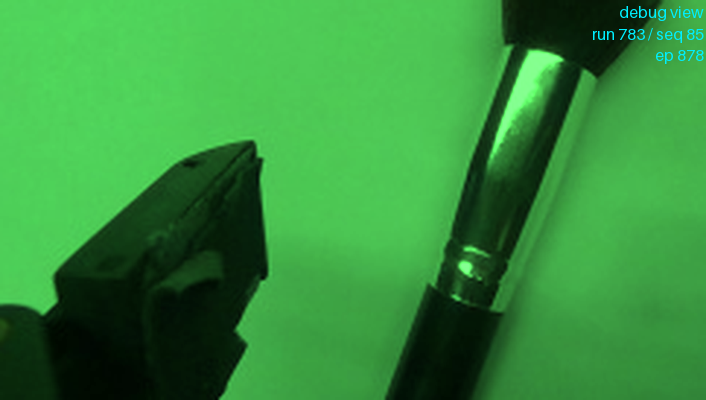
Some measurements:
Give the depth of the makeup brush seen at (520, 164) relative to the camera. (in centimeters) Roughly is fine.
I'd estimate 12 cm.
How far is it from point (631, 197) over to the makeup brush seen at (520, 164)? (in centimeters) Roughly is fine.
Estimated: 3 cm.
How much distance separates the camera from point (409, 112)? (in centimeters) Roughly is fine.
Roughly 15 cm from the viewpoint.
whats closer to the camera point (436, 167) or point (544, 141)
That's point (544, 141).
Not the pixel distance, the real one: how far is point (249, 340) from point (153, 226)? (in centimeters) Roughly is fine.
I'd say 9 cm.
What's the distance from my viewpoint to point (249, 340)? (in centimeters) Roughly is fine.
Somewhere near 16 cm.
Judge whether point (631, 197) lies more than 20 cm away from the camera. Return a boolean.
false
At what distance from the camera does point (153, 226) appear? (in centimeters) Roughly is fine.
Its depth is about 8 cm.
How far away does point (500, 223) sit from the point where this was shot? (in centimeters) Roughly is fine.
Around 12 cm.
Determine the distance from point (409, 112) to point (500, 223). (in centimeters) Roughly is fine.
Close to 4 cm.
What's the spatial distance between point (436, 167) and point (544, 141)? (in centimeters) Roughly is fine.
The distance is about 3 cm.
